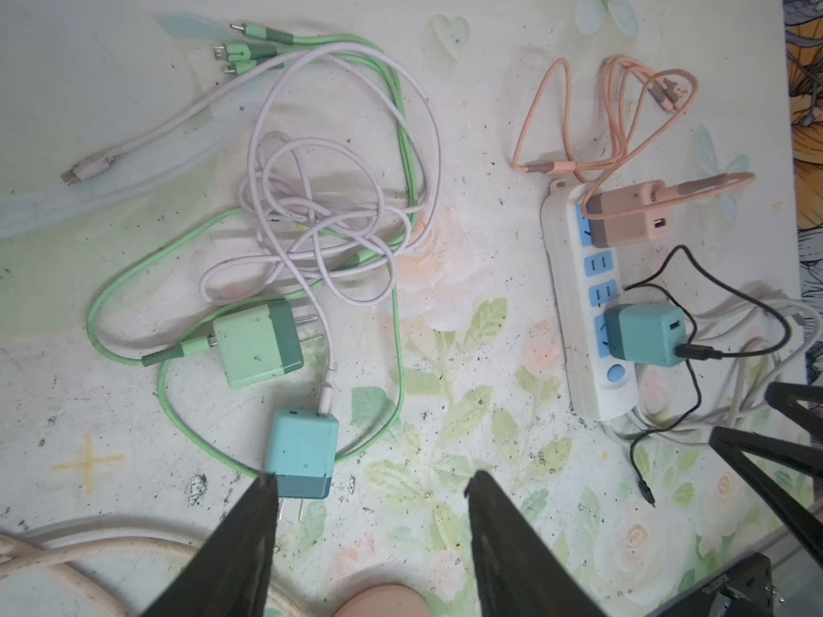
Operator: If the gripper were to line up with the plug at 639,228, would it shift left or right?
Robot: right
Operator: whats the distance to the teal charger at 646,328 from the gripper fingers
(Unit: millimetres)
Robot: approximately 272 mm
Operator: if the hand moves 300 mm straight ahead, does it still fall short of the plug at 639,228
Write 1 for yes and 0 for no.
Robot: 0
